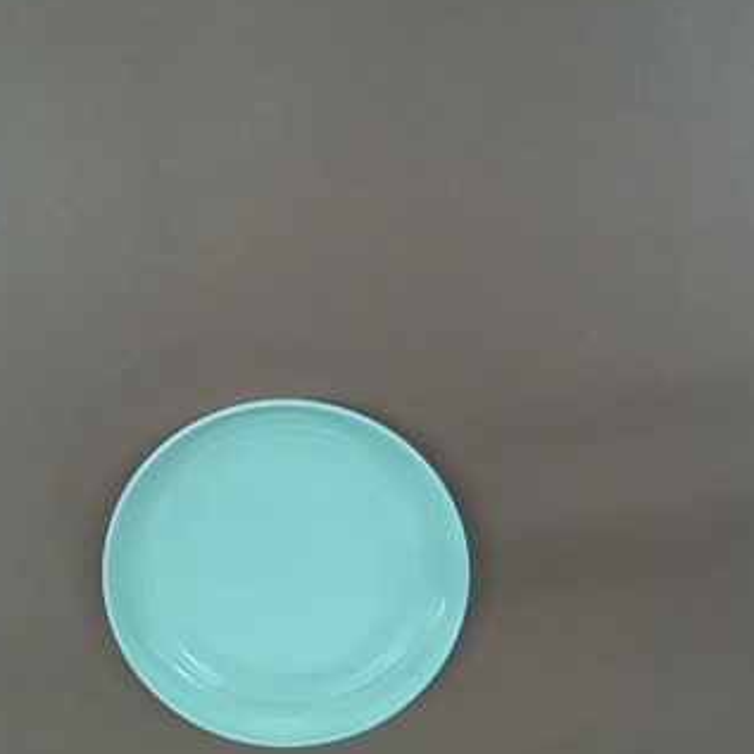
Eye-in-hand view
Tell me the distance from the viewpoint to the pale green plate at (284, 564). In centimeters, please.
52.0cm from the camera.

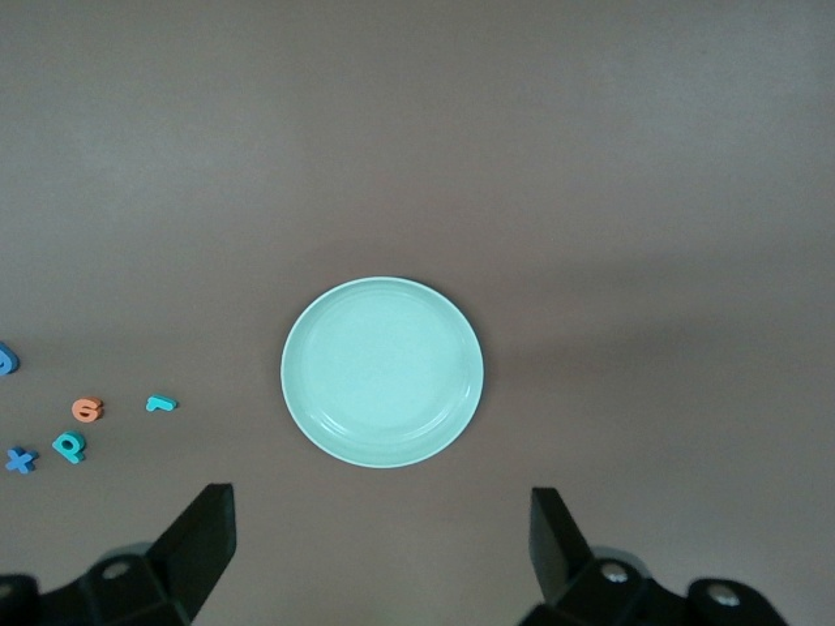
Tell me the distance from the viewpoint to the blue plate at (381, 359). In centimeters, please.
51.5cm from the camera.

